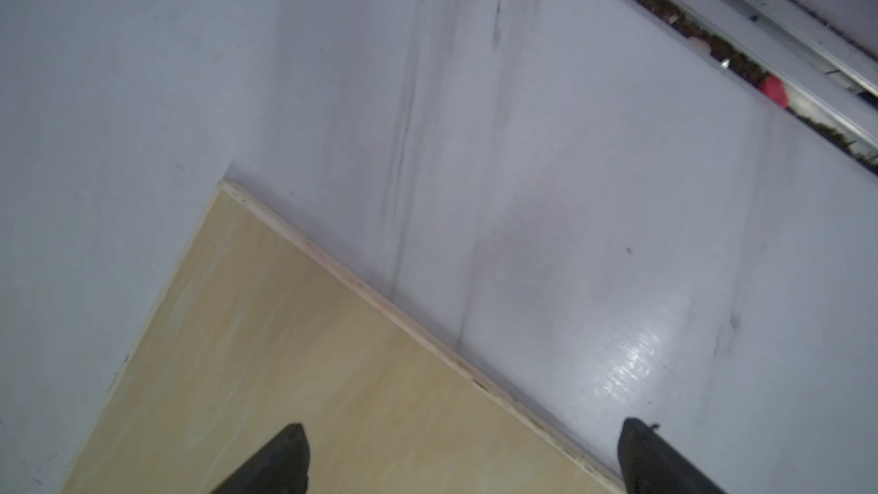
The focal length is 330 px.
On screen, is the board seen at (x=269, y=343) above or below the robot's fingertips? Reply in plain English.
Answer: In the image, the board seen at (x=269, y=343) is above the robot's fingertips.
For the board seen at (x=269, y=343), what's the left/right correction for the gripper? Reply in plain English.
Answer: The lateral move that lines the hand up with the board seen at (x=269, y=343) is 9 cm left.
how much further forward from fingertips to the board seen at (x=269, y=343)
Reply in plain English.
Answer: To be level with the board seen at (x=269, y=343), the gripper must still advance 5 cm.
